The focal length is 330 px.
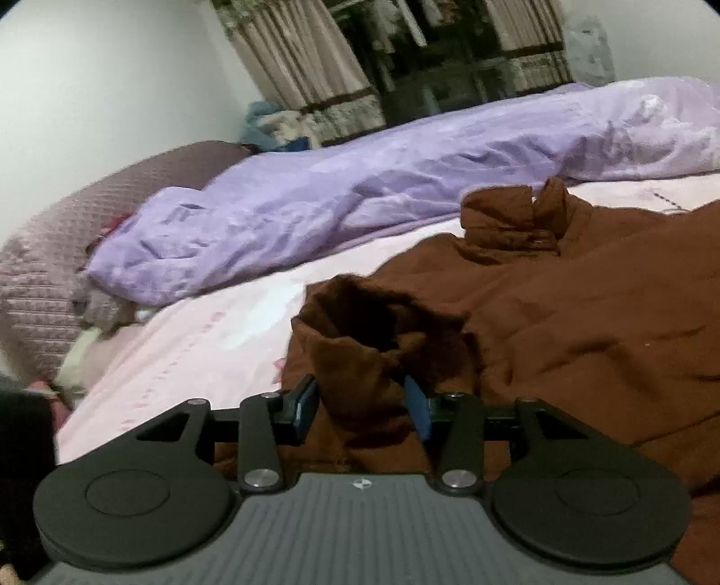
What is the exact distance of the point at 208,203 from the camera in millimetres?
956

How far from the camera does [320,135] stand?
209.0 centimetres

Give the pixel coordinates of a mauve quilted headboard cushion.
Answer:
[40,269]

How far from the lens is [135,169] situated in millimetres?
1300

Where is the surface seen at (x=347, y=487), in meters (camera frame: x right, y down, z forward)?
(-0.003, 0.033, 0.055)

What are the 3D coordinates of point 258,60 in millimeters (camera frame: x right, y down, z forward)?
(-840, -1934, 2025)

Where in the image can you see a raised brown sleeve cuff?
[360,355]

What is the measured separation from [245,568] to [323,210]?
1.915 feet

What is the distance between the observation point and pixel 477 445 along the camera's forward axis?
0.068m

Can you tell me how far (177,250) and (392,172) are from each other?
0.587 m

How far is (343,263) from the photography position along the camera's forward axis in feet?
1.622

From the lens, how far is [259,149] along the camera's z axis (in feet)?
6.990

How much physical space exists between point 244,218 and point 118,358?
45.0 centimetres

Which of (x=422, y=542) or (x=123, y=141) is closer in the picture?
(x=422, y=542)

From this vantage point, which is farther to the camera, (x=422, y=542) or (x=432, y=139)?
(x=432, y=139)

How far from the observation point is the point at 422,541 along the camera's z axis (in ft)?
0.137

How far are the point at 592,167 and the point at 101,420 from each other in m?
0.874

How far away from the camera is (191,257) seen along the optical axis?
2.419 feet
